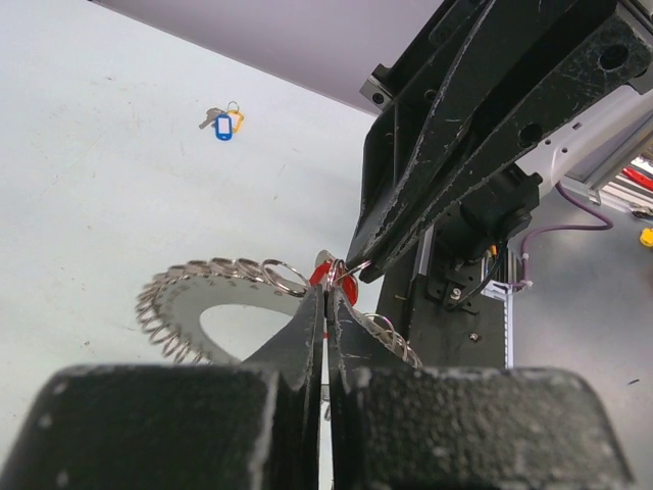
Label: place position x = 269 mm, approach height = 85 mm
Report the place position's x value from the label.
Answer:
The place position's x value is 269 mm.
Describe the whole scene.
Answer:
Dark gripper jaws in the foreground meet a pale, curved piece edged with wire loops, with a red part near the tips. Another black robotic arm or gripper reaches in from the upper right. Keys with blue and yellow tags lie on a white surface behind them, and a grey floor is visible on the right.
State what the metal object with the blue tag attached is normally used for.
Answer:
Opening locks
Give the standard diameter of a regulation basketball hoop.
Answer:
A regulation basketball hoop is 18 inches (about 46 cm) in diameter.
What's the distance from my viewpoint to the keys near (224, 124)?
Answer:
0.581 metres
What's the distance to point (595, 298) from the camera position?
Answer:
0.560 metres
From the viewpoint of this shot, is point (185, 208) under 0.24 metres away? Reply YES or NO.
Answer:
NO
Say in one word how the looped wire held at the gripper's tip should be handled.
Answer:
Gently
